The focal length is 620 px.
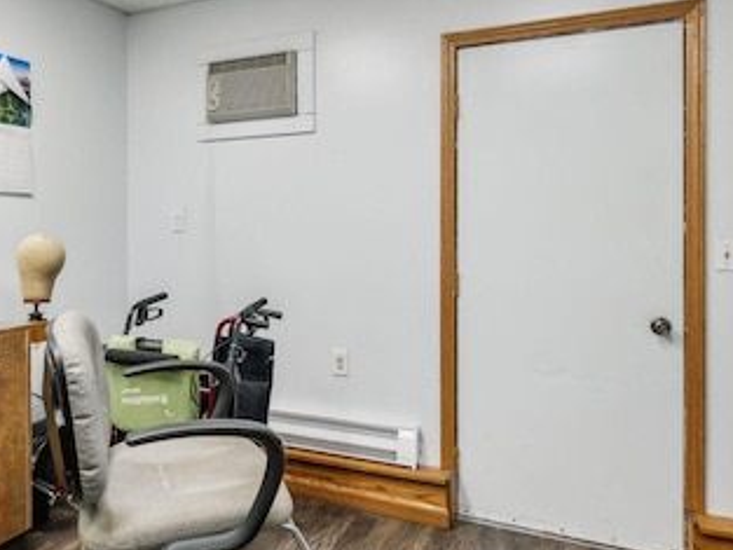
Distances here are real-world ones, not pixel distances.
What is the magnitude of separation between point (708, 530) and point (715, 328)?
28.3 inches

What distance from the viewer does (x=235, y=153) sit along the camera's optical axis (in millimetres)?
3118

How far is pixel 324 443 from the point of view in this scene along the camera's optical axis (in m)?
2.98

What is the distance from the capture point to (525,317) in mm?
2809

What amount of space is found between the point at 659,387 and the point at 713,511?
469 millimetres

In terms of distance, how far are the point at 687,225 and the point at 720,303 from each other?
0.31 m

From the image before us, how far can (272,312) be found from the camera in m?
2.85

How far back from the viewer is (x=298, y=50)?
2.98 m

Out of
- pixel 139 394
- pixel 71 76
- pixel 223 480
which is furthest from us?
pixel 71 76

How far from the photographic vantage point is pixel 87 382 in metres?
1.31

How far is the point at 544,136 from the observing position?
2735mm

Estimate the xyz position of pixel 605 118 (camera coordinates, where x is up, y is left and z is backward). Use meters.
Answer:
(0.64, -0.92, -2.67)

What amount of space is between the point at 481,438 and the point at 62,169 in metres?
2.34

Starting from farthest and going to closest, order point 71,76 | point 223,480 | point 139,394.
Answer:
point 71,76 → point 139,394 → point 223,480

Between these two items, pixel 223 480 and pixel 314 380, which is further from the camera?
pixel 314 380

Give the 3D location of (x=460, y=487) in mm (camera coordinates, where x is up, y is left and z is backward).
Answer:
(-932, -373, -2921)

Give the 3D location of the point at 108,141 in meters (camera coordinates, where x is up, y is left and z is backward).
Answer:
(0.73, 1.43, -3.14)

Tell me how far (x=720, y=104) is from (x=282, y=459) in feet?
7.06

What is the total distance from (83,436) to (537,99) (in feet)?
7.36

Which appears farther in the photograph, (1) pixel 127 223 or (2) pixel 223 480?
(1) pixel 127 223

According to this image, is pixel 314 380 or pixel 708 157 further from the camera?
pixel 314 380

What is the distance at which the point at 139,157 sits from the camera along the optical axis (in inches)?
129

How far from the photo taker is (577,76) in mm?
2684
